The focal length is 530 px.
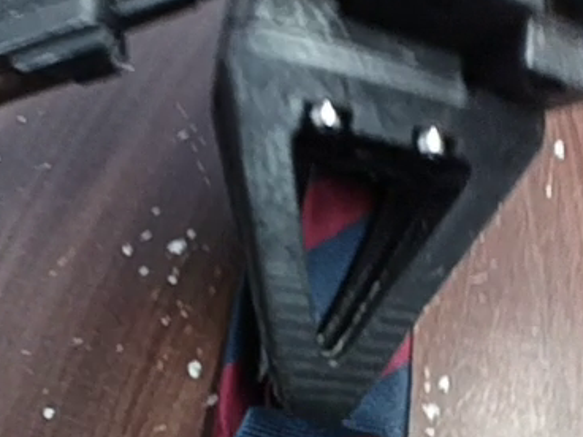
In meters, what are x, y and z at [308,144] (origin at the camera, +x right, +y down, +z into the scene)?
(0.003, -0.014, 0.103)

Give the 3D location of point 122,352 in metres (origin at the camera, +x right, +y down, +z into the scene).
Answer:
(-0.046, 0.036, 0.136)

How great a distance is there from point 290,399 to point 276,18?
0.073 metres

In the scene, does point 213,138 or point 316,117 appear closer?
point 316,117

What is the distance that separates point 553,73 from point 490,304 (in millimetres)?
79

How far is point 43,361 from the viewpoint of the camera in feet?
0.438

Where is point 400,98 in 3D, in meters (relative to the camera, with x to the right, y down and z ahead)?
(0.020, -0.023, 0.097)

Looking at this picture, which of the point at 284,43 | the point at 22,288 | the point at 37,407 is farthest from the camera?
the point at 22,288

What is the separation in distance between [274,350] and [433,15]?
70mm

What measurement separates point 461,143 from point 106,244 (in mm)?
110

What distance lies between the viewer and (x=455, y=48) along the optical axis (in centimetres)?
9.7

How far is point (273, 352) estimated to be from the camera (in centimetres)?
10.2

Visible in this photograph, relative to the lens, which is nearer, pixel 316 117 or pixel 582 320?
pixel 316 117

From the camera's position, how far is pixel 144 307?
0.145 m

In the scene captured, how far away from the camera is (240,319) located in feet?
0.413

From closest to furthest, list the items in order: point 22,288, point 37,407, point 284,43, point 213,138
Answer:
1. point 284,43
2. point 37,407
3. point 22,288
4. point 213,138

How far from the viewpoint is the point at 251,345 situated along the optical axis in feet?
0.390

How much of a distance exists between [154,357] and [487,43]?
4.33 inches

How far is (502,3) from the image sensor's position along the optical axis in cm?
8.3

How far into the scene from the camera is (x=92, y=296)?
147 mm

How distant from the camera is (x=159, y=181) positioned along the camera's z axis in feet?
0.573

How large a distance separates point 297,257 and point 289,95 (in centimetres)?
3.0

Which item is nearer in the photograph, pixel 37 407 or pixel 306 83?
pixel 306 83
